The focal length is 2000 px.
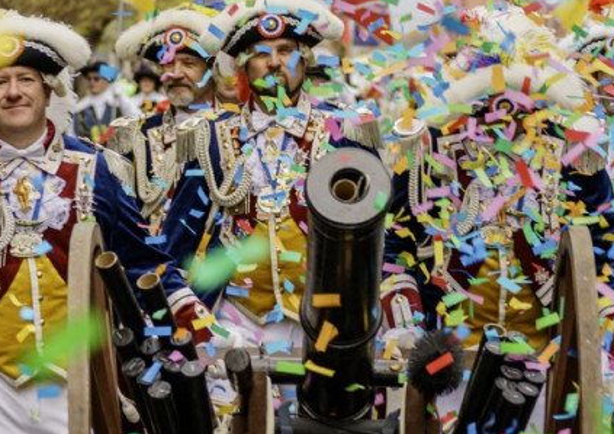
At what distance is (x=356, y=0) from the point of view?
776 centimetres

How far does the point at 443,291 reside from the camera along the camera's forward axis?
6765 millimetres

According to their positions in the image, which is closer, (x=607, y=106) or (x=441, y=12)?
(x=441, y=12)

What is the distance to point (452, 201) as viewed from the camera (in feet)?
22.2

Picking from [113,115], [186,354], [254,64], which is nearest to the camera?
[186,354]

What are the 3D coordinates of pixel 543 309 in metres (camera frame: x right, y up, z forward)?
(0.79, -0.31, 6.69)

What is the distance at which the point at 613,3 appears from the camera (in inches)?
293

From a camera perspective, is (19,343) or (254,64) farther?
(254,64)

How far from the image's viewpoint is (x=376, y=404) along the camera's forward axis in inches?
222

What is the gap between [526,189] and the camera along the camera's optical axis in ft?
22.1

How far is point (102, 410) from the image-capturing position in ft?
16.7

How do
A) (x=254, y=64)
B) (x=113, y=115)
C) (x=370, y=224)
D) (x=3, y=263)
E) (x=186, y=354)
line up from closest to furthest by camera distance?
(x=370, y=224)
(x=186, y=354)
(x=3, y=263)
(x=254, y=64)
(x=113, y=115)

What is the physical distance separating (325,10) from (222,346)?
61.1 inches

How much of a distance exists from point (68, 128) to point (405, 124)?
114 centimetres

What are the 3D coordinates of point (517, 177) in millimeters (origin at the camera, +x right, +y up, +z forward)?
(706, 131, 6710)

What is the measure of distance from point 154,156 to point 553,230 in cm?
370

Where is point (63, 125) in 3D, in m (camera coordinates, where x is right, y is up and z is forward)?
(-0.79, 0.30, 6.49)

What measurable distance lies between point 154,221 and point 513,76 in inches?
140

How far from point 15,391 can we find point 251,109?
1.79 m

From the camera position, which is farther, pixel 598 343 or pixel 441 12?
pixel 441 12

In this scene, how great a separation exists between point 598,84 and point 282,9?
1226 millimetres

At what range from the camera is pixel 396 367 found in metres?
5.24

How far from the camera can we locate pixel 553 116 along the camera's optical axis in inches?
261
